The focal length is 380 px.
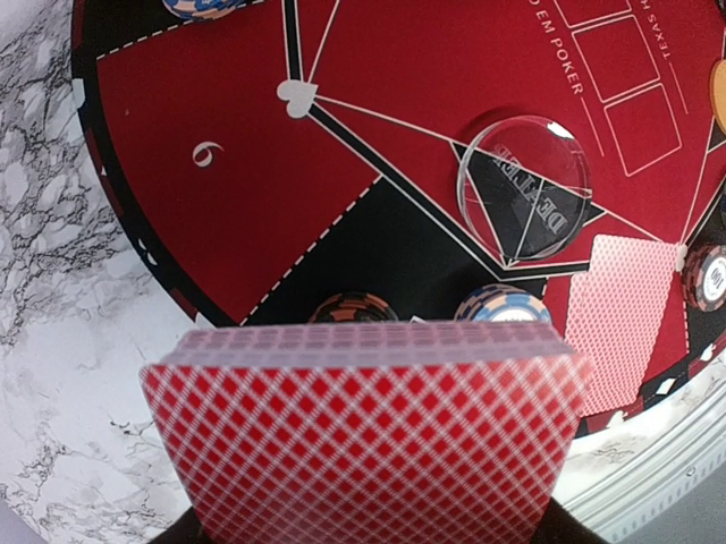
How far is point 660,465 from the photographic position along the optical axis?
0.222 m

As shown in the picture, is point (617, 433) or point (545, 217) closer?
point (545, 217)

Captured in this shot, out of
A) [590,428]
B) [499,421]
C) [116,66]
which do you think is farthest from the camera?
[590,428]

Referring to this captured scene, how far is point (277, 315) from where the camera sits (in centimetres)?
16.2

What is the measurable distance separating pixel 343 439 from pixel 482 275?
0.127 m

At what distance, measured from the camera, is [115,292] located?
157 mm

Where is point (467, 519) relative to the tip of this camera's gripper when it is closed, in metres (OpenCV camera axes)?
(0.016, -0.012, -0.038)

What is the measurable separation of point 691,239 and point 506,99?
0.136m

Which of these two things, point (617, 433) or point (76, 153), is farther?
point (617, 433)

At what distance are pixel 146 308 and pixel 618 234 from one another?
23.0cm

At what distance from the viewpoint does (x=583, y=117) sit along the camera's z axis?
0.467 feet

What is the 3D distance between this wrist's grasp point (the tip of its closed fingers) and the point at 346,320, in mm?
65

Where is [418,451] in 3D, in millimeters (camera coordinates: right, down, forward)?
(7, 24, 49)

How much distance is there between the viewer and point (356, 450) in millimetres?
49

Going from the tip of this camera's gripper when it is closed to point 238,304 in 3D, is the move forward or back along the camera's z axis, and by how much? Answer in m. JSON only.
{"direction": "forward", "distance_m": 0.067}

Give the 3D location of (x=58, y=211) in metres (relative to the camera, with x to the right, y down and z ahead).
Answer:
(-0.153, -0.034, 0.143)

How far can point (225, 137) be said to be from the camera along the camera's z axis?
139mm

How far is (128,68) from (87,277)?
101 mm

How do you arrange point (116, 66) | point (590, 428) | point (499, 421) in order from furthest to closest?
point (590, 428) > point (116, 66) > point (499, 421)

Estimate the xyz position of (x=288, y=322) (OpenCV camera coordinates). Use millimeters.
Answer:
(-35, 18, 163)

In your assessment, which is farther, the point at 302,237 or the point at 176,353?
the point at 302,237

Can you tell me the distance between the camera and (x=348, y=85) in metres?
0.136

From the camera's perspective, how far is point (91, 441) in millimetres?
185

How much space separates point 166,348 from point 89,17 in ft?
0.546

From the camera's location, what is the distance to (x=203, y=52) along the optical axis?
128mm

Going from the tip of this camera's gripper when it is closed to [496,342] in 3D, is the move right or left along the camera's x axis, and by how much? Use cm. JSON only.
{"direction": "right", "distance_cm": 1.6}

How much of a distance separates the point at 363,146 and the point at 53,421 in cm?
25.3
